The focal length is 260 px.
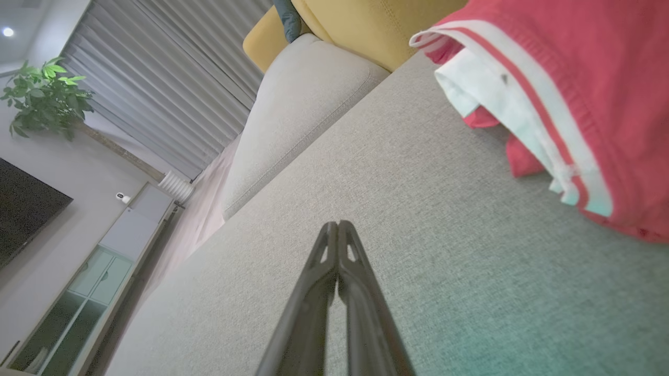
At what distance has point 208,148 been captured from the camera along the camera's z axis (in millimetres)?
3817

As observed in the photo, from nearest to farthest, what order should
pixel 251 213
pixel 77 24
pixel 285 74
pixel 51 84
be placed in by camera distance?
pixel 251 213, pixel 285 74, pixel 51 84, pixel 77 24

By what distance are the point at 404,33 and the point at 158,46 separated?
12.433ft

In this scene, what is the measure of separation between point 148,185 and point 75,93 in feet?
3.84

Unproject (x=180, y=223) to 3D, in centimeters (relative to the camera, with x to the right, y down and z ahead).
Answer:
(-166.2, 15.3, 275.1)

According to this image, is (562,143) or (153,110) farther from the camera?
(153,110)

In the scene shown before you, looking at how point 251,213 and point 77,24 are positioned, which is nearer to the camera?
point 251,213

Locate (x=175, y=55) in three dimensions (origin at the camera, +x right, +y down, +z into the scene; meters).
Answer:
(-1.951, -1.884, 3.095)

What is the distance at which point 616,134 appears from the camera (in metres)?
0.10

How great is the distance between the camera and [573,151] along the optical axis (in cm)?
10.2

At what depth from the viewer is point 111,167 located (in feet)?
9.80

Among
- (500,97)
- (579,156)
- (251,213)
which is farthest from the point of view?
(251,213)

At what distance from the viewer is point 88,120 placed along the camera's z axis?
313.1 centimetres

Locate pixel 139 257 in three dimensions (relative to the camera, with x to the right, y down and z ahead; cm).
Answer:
(-175.5, 43.8, 228.4)

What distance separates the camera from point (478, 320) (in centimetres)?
11.9

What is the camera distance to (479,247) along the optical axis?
13.6 centimetres

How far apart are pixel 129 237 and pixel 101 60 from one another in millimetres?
2396

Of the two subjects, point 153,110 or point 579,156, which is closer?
point 579,156

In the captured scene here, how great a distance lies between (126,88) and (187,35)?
3.551 feet

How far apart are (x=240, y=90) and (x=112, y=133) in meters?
1.78

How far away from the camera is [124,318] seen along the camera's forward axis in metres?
2.00

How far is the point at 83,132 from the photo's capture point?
2757mm

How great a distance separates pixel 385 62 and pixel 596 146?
0.56m
